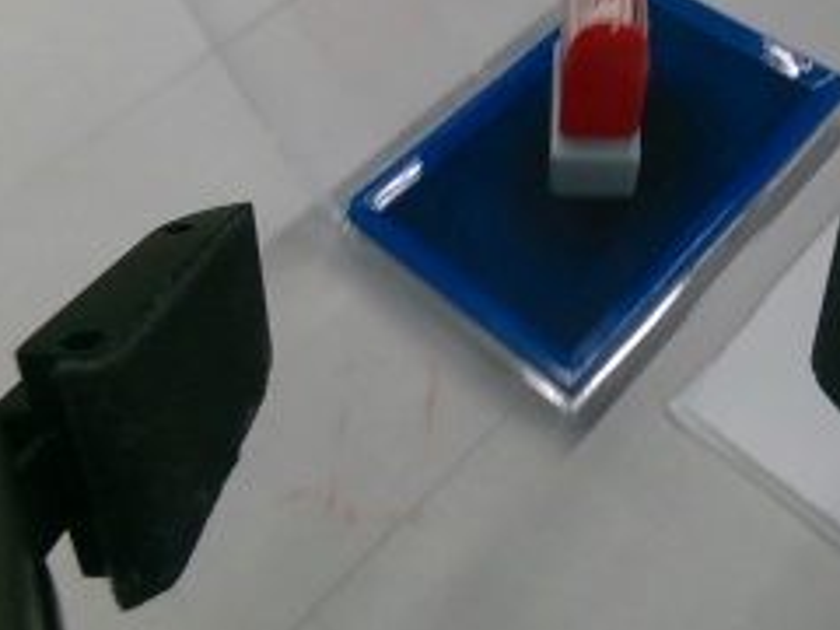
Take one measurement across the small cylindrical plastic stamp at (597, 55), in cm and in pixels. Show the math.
True size ≈ 2.2 cm
Opposite edges: (554, 54), (649, 58)
Size in pixels = √((649 - 554)² + (58 - 54)²) = 95 px
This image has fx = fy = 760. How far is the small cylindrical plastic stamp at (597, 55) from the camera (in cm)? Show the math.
Depth = focal length · true size / size in pixels = 760 · 2.2 / 95 = 17.6 cm
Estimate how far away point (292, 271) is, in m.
0.219
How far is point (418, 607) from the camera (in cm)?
17.4
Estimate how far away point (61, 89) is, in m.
0.258
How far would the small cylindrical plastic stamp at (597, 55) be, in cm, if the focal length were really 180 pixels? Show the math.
Depth = focal length · true size / size in pixels = 180 · 2.2 / 95 = 4.2 cm
